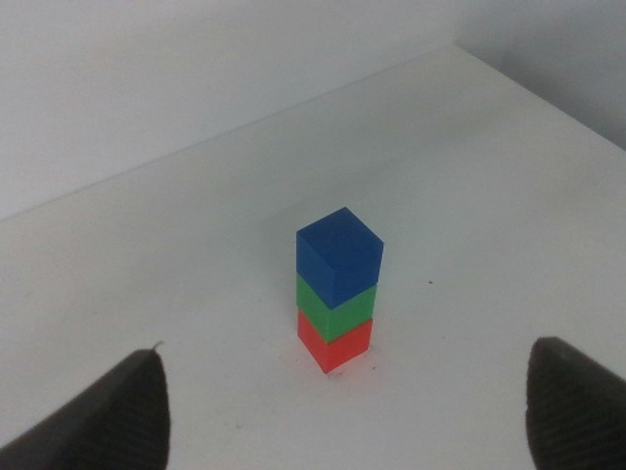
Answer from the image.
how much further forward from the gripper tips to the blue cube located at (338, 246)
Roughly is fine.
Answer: 12 in.
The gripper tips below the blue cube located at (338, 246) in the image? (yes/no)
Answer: Yes.
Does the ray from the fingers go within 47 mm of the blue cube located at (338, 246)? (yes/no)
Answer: No.
